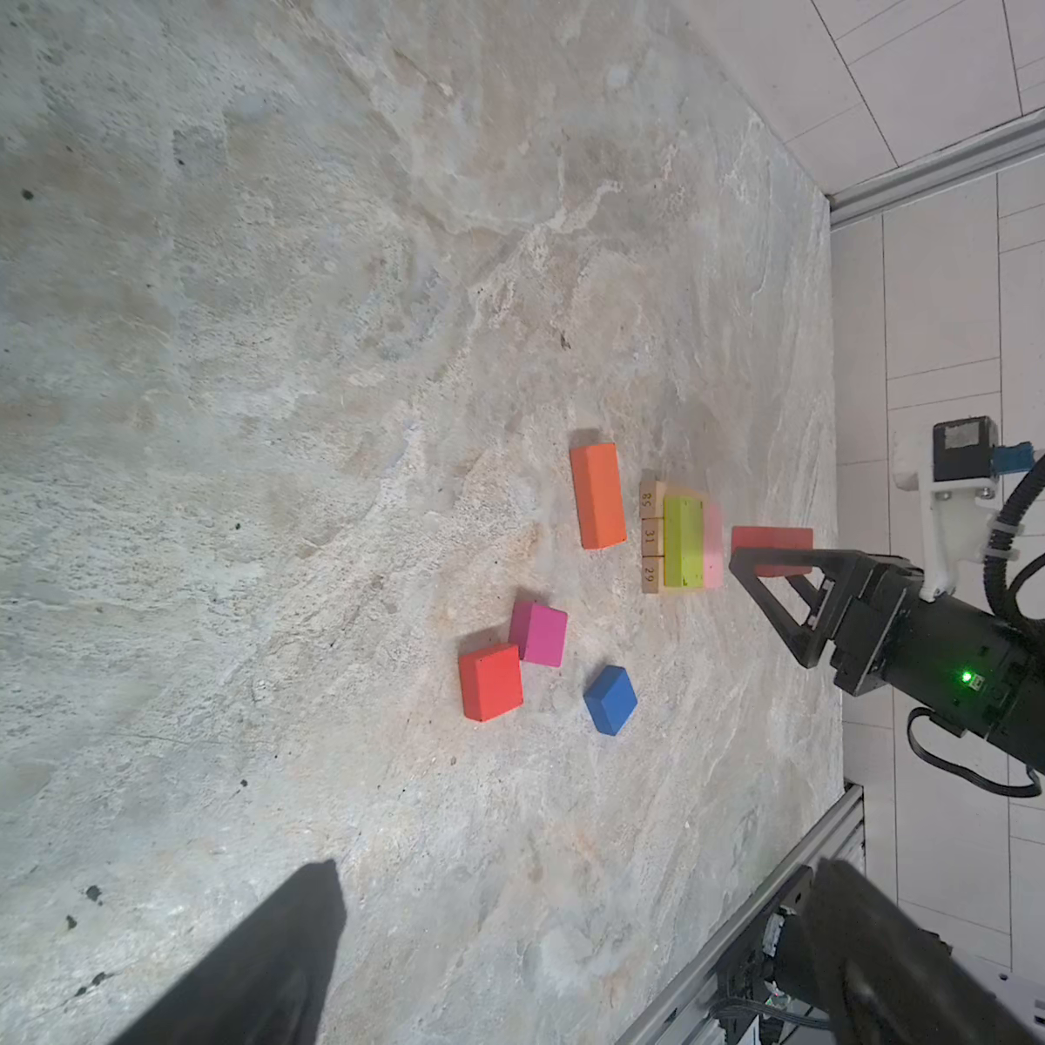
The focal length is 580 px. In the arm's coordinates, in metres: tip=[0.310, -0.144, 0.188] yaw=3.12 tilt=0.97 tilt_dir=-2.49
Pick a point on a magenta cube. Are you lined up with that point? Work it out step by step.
Magenta cube: at (538, 622)
Spot straight below the gripper: (193, 738)
Offset right in the picture: about 0.159 m
Offset up in the picture: about 0.034 m
Picture right, in the arm's axes = (cos(yaw), sin(yaw)) = (cos(3.12), sin(3.12)) = (-1.000, 0.022)
Picture up, in the arm's axes = (-sin(yaw), cos(yaw)) = (-0.022, -1.000)
Move = offset right * picture right + offset up * picture up = 0.159 * (-1.000, 0.022) + 0.034 * (-0.022, -1.000) = (-0.160, -0.031) m
Goal = tip + move = (0.310, -0.144) + (-0.160, -0.031) = (0.150, -0.175) m
Length of the move = sqrt((-0.160)^2 + (-0.031)^2) = 0.163 m
Lined up (within 0.02 m)? 0.163 >= 0.02, so no
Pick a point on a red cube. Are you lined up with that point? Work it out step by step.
Red cube: at (492, 684)
Spot straight below the gripper: (193, 738)
Offset right in the picture: about 0.128 m
Offset up in the picture: about 0.006 m
Picture right, in the arm's axes = (cos(yaw), sin(yaw)) = (cos(3.12), sin(3.12)) = (-1.000, 0.022)
Picture up, in the arm's axes = (-sin(yaw), cos(yaw)) = (-0.022, -1.000)
Move = offset right * picture right + offset up * picture up = 0.128 * (-1.000, 0.022) + 0.006 * (-0.022, -1.000) = (-0.128, -0.003) m
Goal = tip + move = (0.310, -0.144) + (-0.128, -0.003) = (0.182, -0.147) m
Length of the move = sqrt((-0.128)^2 + (-0.003)^2) = 0.128 m
Lined up (within 0.02 m)? 0.128 >= 0.02, so no
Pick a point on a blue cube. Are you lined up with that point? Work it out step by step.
Blue cube: at (608, 698)
Spot straight below the gripper: (193, 738)
Offset right in the picture: about 0.225 m
Offset up in the picture: about -0.013 m (measured parallel to the ground, though from here the point appears above the landing spot)
Picture right, in the arm's axes = (cos(yaw), sin(yaw)) = (cos(3.12), sin(3.12)) = (-1.000, 0.022)
Picture up, in the arm's axes = (-sin(yaw), cos(yaw)) = (-0.022, -1.000)
Move = offset right * picture right + offset up * picture up = 0.225 * (-1.000, 0.022) + (-0.013) * (-0.022, -1.000) = (-0.225, 0.018) m
Goal = tip + move = (0.310, -0.144) + (-0.225, 0.018) = (0.085, -0.126) m
Length of the move = sqrt((-0.225)^2 + 0.018^2) = 0.226 m
Lined up (within 0.02 m)? 0.226 >= 0.02, so no
